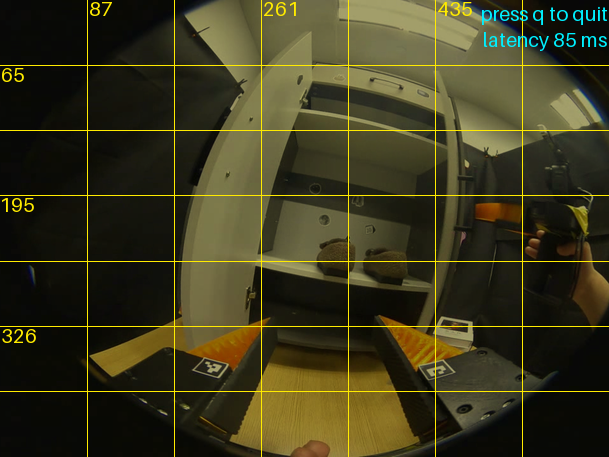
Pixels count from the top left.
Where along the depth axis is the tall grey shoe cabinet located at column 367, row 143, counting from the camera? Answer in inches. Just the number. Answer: 21.3
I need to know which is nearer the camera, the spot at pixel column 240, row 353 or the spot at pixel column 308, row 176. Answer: spot at pixel column 240, row 353
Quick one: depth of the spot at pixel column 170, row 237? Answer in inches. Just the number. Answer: 33.2
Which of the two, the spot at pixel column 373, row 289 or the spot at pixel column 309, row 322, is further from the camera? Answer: spot at pixel column 373, row 289
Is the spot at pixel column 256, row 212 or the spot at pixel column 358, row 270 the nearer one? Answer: spot at pixel column 256, row 212
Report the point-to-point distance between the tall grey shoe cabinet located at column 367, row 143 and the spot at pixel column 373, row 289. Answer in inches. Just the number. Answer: 21.8
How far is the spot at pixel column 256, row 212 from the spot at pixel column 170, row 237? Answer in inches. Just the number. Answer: 28.9
